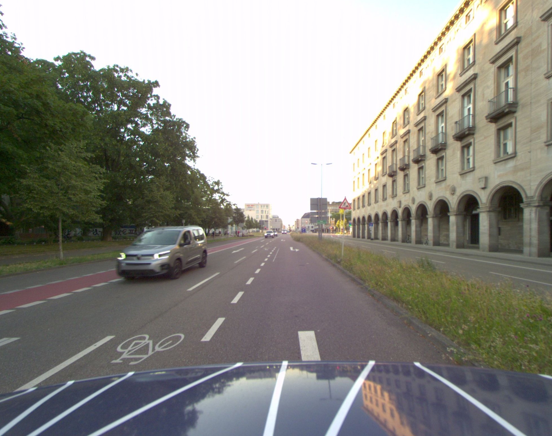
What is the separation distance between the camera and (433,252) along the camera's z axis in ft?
67.8

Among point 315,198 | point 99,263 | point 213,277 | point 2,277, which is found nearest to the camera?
point 213,277

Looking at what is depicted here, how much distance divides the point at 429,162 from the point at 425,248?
9347 mm

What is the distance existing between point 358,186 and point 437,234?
30.2 meters

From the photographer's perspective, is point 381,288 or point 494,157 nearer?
point 381,288

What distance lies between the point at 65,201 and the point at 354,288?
51.4ft

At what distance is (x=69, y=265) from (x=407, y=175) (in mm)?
33908

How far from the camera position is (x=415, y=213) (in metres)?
29.1

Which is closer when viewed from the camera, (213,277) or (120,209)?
(213,277)

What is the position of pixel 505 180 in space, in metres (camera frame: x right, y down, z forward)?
(15.52, -2.50, 16.91)

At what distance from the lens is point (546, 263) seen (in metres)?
12.6

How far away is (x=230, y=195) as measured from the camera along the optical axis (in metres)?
63.2

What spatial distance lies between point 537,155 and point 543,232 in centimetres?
450

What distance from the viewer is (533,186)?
14857 millimetres

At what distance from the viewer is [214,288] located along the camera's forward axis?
752 cm

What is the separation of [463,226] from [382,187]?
740 inches

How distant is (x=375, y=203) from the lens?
4290cm

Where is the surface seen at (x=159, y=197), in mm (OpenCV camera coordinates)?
(-10812, -1835, 24460)

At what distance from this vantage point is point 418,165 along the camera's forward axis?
2880 cm

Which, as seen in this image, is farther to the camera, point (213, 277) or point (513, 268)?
point (513, 268)

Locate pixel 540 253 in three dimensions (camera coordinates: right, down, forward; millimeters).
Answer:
(15514, 2079, 14330)

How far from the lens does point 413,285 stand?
20.8ft

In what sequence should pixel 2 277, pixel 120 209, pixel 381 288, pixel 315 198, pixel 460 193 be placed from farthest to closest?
1. pixel 315 198
2. pixel 120 209
3. pixel 460 193
4. pixel 2 277
5. pixel 381 288
